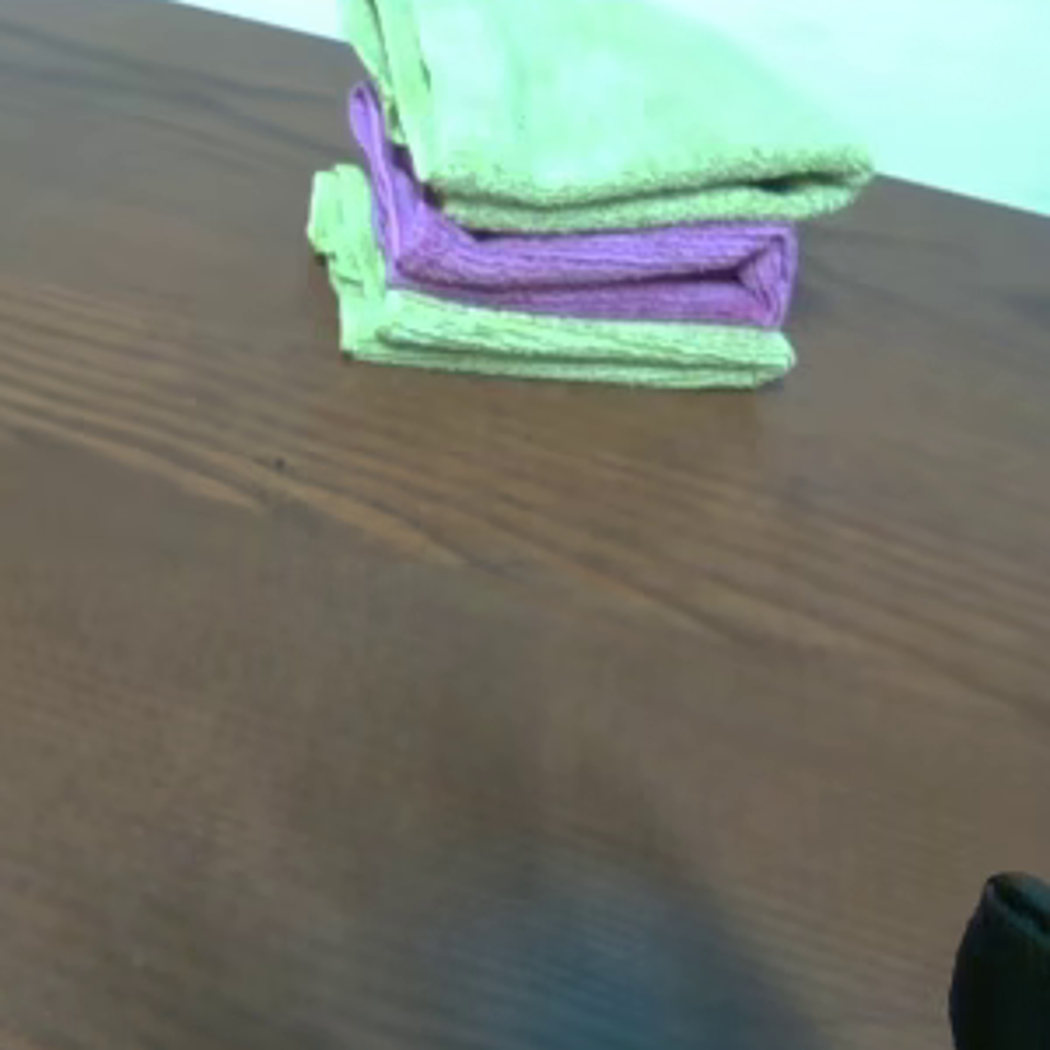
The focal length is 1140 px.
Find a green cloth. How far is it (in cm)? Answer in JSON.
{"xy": [586, 117], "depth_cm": 35.2}
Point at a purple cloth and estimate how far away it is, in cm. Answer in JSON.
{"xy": [705, 274], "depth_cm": 37.9}
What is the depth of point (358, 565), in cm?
31.9
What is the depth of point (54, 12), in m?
0.565
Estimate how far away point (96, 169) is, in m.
0.458
